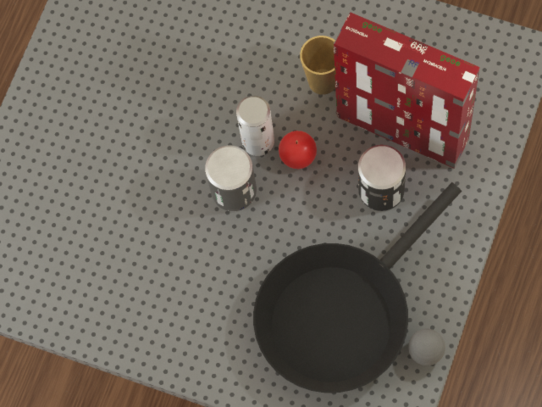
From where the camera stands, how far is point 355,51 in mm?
2491

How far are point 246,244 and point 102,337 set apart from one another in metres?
0.272

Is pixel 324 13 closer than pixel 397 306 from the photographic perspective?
No

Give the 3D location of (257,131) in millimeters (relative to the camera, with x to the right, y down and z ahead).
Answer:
(-22, -113, 2645)

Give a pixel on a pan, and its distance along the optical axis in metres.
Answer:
(337, 310), 2.652 metres

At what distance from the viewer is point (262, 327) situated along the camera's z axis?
2626mm

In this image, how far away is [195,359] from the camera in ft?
8.669

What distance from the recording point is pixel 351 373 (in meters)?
2.617

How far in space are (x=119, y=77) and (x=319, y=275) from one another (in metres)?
0.481

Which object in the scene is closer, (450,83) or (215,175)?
(450,83)

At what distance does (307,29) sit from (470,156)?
350 millimetres

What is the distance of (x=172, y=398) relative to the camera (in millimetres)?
3444

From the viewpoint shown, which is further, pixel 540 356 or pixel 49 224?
pixel 540 356

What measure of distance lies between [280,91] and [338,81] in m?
0.185

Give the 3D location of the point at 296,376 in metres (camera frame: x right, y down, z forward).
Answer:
(0.040, 0.266, 2.605)

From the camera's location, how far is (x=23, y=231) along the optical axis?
107.47 inches

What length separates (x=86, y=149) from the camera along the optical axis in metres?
2.771

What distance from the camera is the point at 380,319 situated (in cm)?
264.4
